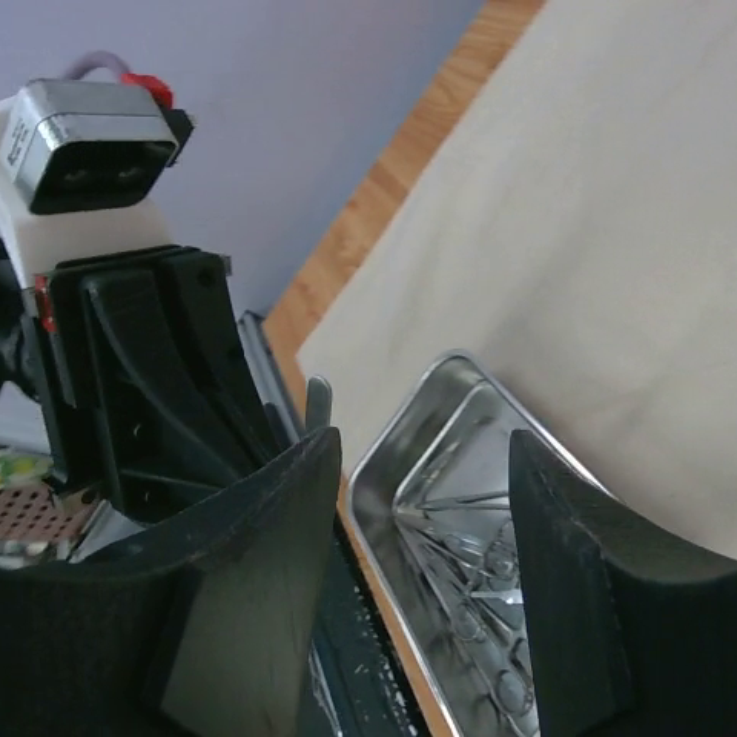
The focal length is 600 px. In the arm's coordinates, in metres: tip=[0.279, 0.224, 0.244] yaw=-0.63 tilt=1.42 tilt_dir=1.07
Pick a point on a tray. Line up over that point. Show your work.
Tray: at (427, 495)
Where the gripper would land: (724, 572)
Gap right in the image ≈ -0.213 m
Gap up in the image ≈ 0.083 m
Image right, in the arm's axes = (cos(yaw), sin(yaw)) = (cos(-0.63), sin(-0.63)) = (0.808, -0.589)
Image up, in the arm's axes = (-sin(yaw), cos(yaw)) = (0.589, 0.808)
Move = gap right × image right + gap up × image up = -0.213 × (0.808, -0.589) + 0.083 × (0.589, 0.808) = (-0.123, 0.193) m
Target = tip + move = (0.279, 0.224) + (-0.123, 0.193) = (0.156, 0.417) m
Length of the move = √((-0.123)² + 0.193²) = 0.229 m
Already lined up (within 0.02 m)? 0.229 ≥ 0.02, so no
